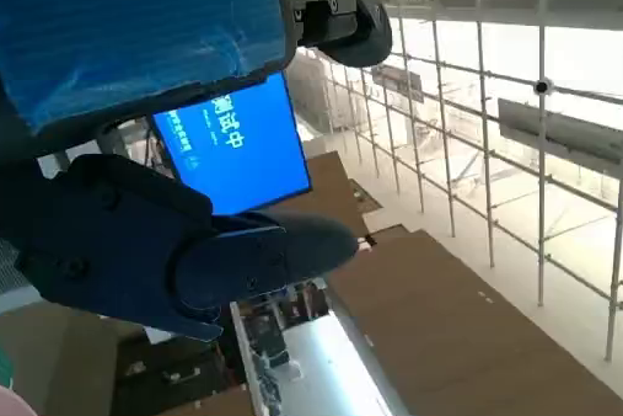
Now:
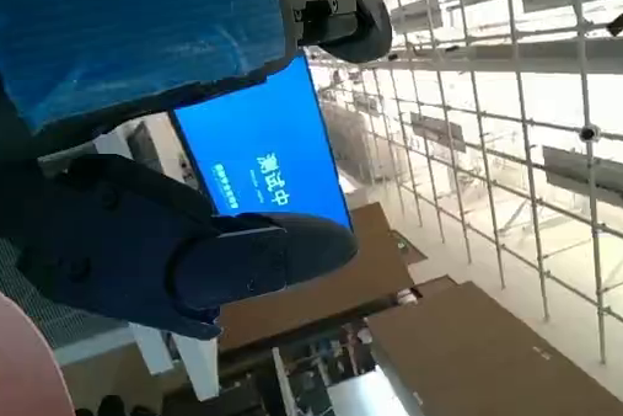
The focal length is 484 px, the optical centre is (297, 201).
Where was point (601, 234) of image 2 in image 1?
[547, 185]
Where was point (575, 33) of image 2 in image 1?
out of view
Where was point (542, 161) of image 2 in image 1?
[496, 114]
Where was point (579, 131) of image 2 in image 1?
[533, 84]
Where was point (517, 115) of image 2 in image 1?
[476, 66]
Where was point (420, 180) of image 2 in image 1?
[379, 130]
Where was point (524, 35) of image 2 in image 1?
out of view
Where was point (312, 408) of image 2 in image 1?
[267, 350]
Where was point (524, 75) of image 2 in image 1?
[484, 26]
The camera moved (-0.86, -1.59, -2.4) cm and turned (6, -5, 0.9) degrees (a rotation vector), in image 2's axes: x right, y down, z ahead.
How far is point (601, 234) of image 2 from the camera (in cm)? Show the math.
Same point in image 1: (547, 185)
Lens distortion: small
Without the rotation = (547, 185) rotated by (-6, 5, -0.9) degrees = (604, 232)
Parallax in x = 604 - 601 = 3 px, too small to triangulate
Depth: about 311.2 cm
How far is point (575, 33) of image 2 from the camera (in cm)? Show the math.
Same point in image 1: out of view, so can't triangulate
Depth: about 275.8 cm
